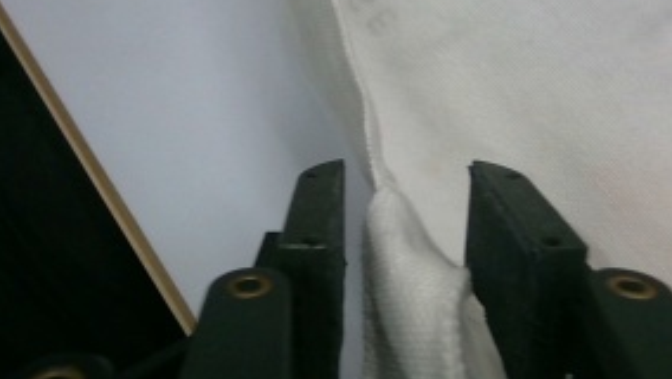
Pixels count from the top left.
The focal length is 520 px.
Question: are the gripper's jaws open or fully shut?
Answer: open, with a gap between them

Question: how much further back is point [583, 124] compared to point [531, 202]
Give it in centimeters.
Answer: 4.1 centimetres

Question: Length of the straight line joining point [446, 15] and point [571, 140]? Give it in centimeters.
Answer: 5.0 centimetres

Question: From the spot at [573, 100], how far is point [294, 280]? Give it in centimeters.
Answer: 9.3 centimetres

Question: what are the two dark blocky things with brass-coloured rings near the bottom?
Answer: they look like the gripper's own fingers.

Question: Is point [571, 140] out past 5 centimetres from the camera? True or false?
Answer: true

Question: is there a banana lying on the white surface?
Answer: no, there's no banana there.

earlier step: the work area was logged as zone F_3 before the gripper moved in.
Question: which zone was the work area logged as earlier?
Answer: zone F_3

